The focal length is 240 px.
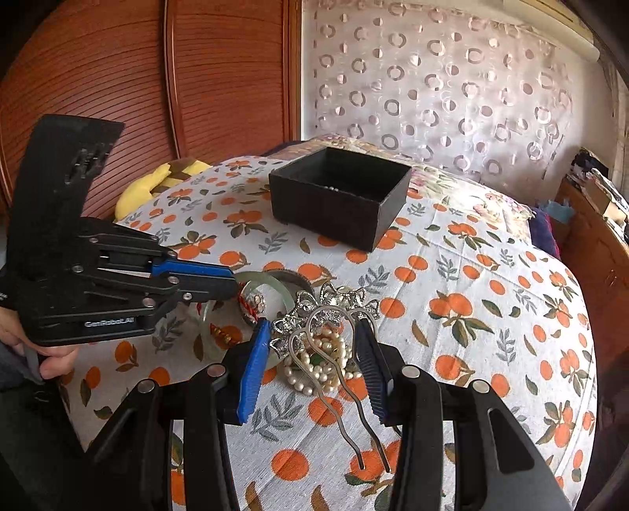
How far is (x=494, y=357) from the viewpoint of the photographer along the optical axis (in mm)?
145

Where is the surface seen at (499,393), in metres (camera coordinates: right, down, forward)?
(0.140, 0.096, 0.122)

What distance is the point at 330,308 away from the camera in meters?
0.122

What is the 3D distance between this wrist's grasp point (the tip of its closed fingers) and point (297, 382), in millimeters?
40

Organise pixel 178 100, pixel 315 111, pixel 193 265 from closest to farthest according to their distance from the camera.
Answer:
1. pixel 193 265
2. pixel 178 100
3. pixel 315 111

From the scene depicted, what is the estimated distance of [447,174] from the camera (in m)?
1.103

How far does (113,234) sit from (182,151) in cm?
86.5

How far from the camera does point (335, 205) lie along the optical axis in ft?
0.718

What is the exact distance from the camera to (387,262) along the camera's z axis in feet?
0.737

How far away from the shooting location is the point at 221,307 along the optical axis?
0.186 metres

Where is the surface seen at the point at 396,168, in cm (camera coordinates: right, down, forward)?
(10.5, -12.2, 27.6)

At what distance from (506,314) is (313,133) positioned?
2397mm

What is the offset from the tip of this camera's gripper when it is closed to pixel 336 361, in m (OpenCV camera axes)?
(0.013, 0.022, 0.011)

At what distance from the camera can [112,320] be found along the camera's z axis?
3.01 inches

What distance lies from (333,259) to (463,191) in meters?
1.086

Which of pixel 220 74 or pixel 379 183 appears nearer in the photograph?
pixel 379 183

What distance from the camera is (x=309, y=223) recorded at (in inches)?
10.02

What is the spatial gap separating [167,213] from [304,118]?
226.2 cm

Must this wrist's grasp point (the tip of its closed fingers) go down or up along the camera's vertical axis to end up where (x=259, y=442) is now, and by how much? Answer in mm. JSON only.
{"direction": "down", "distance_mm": 68}

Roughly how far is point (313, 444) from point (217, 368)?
84 millimetres

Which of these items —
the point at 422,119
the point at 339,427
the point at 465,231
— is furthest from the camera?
the point at 422,119

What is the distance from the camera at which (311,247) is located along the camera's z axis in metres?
0.240

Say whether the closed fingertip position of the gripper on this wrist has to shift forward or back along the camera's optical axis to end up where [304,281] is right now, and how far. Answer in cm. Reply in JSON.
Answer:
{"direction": "forward", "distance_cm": 6.5}

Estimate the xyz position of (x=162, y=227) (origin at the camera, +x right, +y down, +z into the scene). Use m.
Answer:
(-0.200, -0.050, 0.274)

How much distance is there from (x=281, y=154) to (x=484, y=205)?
99.1 centimetres

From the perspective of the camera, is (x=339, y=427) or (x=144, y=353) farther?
(x=144, y=353)

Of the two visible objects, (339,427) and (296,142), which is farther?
(296,142)
